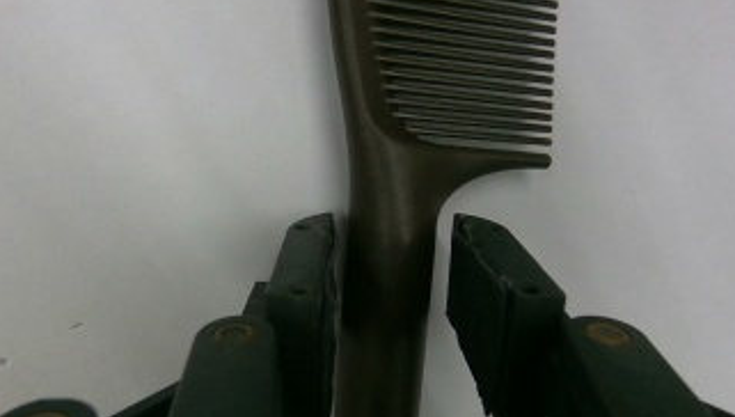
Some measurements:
- Tell me how far into the scene the point at (x=24, y=351) sits, measured from the camera. Report lengths in metres.
- Around 0.099m.
- How much distance separates the camera from the point at (x=376, y=379)? Report lengths in metres.
- Around 0.089m.
- Can you tell how far the point at (x=626, y=106) is from the camera? Report lengths in metres.
- Around 0.119m.
- Which is more close to camera, the point at (x=74, y=202) or the point at (x=683, y=134)?
- The point at (x=74, y=202).
- Is the comb at (x=406, y=170) less than 0.05m out from the lens?
- No.
- Say the depth of the point at (x=424, y=264). Report lengths in metres.
- Around 0.089m.
- distance from camera to the point at (x=500, y=74)? Report lengths in metres.
- Around 0.089m.
